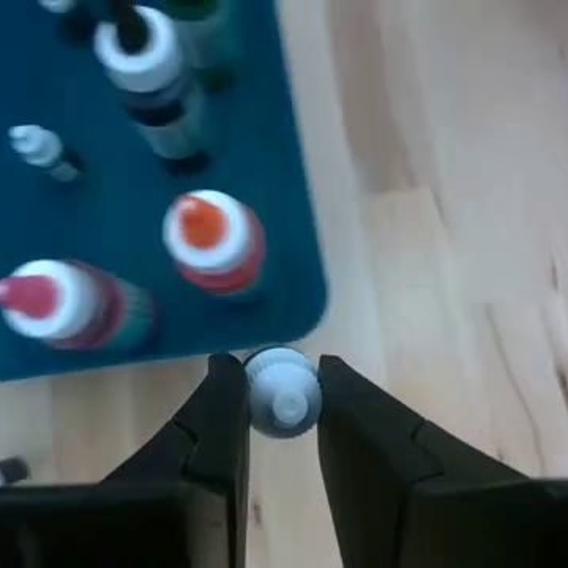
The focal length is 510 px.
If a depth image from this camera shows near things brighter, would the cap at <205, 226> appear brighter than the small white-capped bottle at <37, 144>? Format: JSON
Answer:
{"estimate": "yes"}
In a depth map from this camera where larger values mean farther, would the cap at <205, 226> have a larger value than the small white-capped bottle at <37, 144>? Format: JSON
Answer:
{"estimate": "no"}
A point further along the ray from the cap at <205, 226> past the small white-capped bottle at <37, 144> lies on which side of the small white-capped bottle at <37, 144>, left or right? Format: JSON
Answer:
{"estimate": "left"}
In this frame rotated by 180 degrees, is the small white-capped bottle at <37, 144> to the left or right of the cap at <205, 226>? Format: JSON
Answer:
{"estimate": "right"}
